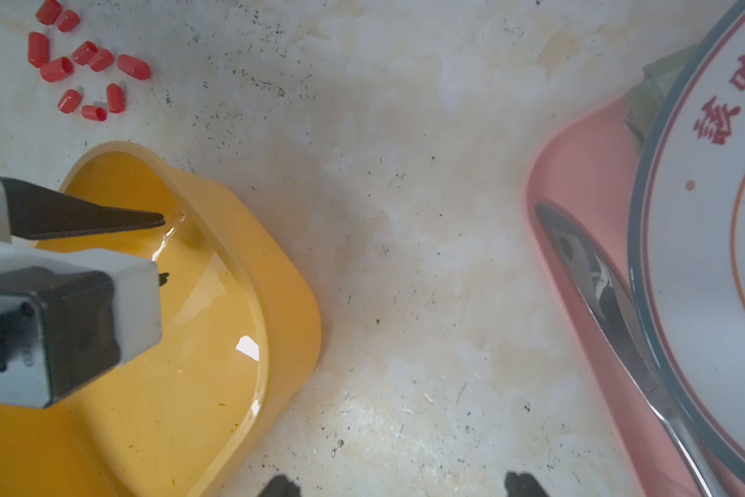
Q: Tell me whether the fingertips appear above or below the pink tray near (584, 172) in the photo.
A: below
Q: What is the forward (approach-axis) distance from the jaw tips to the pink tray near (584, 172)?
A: about 4.8 inches
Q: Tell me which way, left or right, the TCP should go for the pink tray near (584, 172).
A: right
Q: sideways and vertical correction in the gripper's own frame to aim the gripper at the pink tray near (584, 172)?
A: 3.1 inches right and 1.0 inches up
